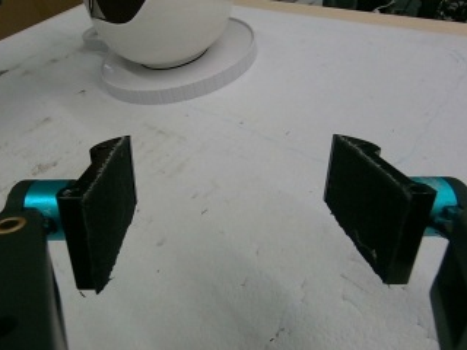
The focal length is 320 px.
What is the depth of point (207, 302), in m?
0.16
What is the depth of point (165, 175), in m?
0.22
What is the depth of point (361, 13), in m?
0.35
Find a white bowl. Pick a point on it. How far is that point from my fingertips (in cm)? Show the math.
Where the fingertips would meet: at (230, 199), depth ≈ 11.2 cm
White bowl: at (174, 28), depth ≈ 25.8 cm
Ahead = object depth − fingertip depth = 25.8 − 11.2 = 14.6 cm
Right of the fingertips ≈ -3.4 cm
Down from the fingertips ≈ -12.9 cm
Straight-line distance = √(ahead² + right² + down²) = √(14.6² + (-3.4)² + (-12.9)²) = 19.8 cm
